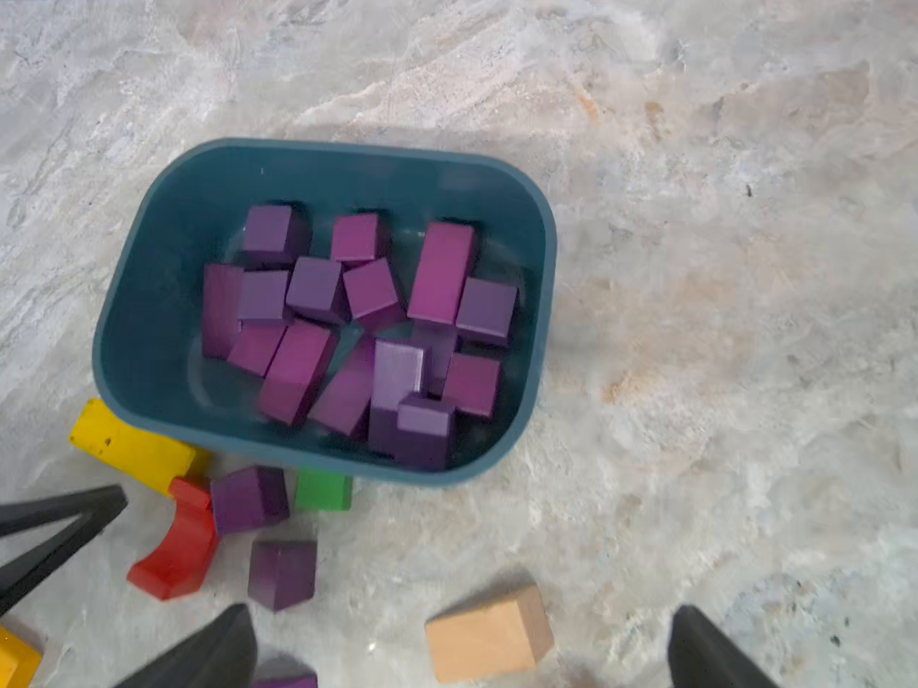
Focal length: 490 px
From the camera's view, the hand is located, with respect to the purple brick @ (x=250, y=494), on the right.
To line up with the green cube @ (x=323, y=488), the gripper should sidestep left.
